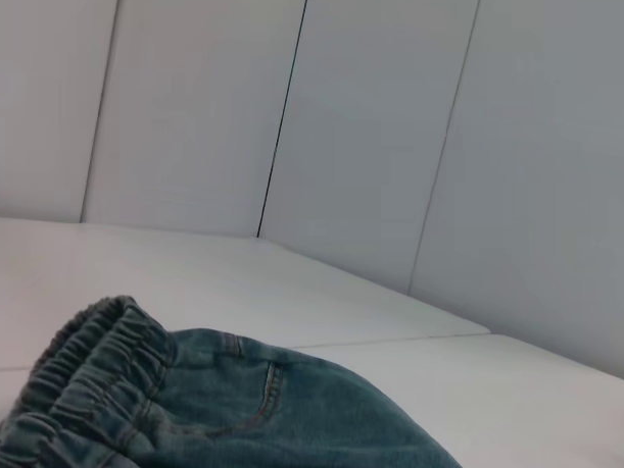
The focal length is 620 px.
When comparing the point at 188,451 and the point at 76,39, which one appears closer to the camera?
the point at 188,451

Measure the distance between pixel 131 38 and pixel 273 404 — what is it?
0.85 meters

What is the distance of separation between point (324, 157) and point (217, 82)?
0.25 meters

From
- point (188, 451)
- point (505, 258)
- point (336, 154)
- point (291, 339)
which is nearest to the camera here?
point (188, 451)

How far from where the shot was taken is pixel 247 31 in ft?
3.96

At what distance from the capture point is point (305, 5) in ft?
4.30

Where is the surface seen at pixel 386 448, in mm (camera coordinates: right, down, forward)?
(39, 114, 331)

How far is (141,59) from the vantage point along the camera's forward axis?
42.35 inches

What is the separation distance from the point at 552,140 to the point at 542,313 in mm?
259

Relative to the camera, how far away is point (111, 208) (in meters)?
1.11

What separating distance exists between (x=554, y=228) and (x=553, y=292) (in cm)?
9.3

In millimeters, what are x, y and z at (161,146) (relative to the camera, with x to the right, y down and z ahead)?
(-275, -161, 1144)

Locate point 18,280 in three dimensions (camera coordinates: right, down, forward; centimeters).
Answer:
(-31.2, 5.0, 66.7)

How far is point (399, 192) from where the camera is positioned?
3.672 feet

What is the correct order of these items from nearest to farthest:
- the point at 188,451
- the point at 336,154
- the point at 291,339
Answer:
the point at 188,451 → the point at 291,339 → the point at 336,154

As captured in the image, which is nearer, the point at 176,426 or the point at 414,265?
the point at 176,426

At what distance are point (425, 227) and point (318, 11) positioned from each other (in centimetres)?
52.2

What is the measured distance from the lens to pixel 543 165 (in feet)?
3.10

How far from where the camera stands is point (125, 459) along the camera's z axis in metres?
0.27

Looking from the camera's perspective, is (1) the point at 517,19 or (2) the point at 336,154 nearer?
(1) the point at 517,19

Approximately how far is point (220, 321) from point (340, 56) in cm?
73.2

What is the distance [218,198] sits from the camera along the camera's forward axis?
126.1 centimetres

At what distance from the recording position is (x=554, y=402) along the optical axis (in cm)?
64.7
